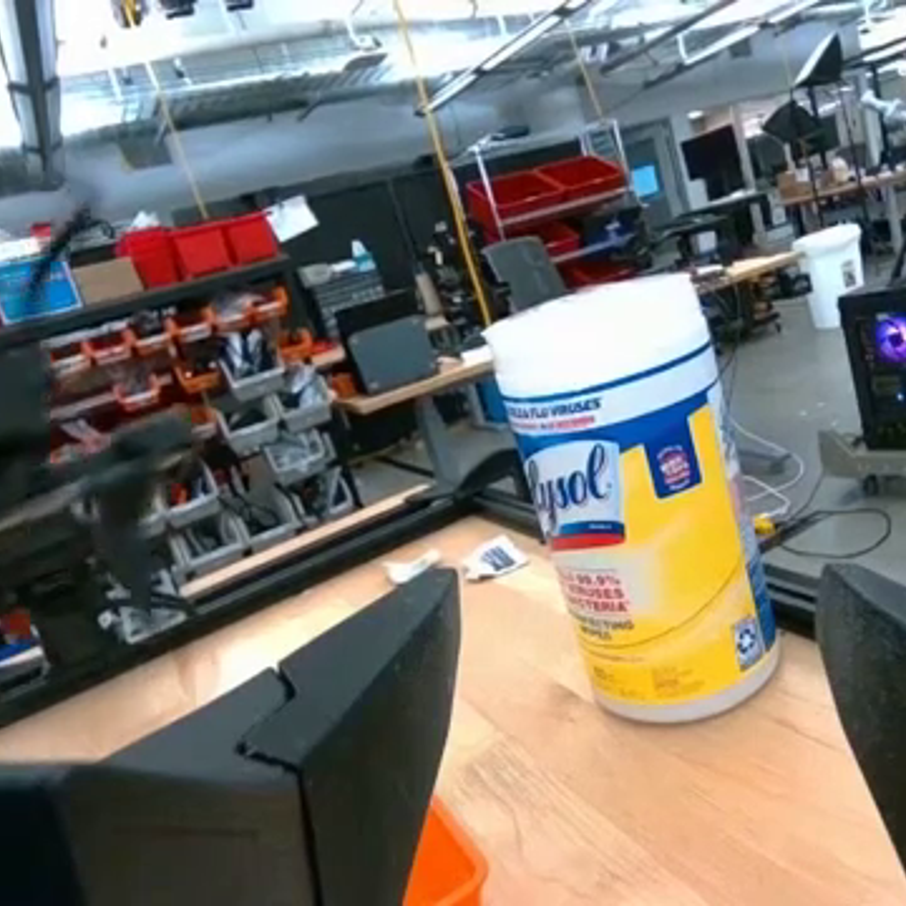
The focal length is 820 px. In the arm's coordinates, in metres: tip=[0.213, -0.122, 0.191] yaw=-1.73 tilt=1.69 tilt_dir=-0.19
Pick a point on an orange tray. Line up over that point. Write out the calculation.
Orange tray: pixel (449, 864)
Going straight down, the gripper lands: below the picture
Error right in the picture ≈ -0.092 m
Error up in the picture ≈ 0.143 m
Picture right, in the arm's axes = (cos(yaw), sin(yaw)) = (cos(-1.73), sin(-1.73)) = (-0.159, -0.987)
Picture up, in the arm's axes = (-sin(yaw), cos(yaw)) = (0.987, -0.159)
Move = error right × picture right + error up × picture up = -0.092 × (-0.159, -0.987) + 0.143 × (0.987, -0.159) = (0.156, 0.068) m
Goal = tip + move = (0.213, -0.122) + (0.156, 0.068) = (0.369, -0.054) m
Length of the move = √(0.156² + 0.068²) = 0.170 m
Already lined up (within 0.02 m)? 0.170 ≥ 0.02, so no
